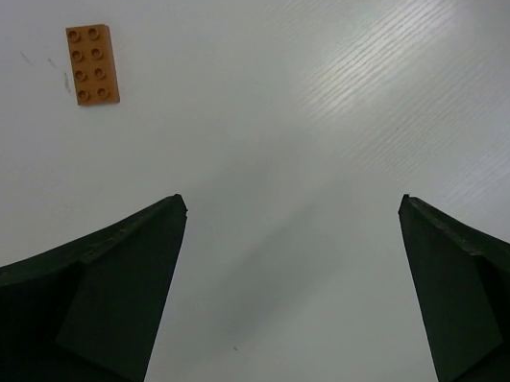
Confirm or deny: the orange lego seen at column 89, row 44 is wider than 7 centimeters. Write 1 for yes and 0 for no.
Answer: 0
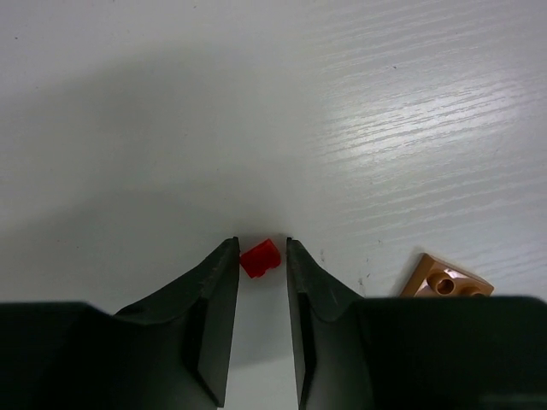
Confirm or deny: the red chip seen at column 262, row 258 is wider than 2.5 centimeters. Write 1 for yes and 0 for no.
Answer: 0
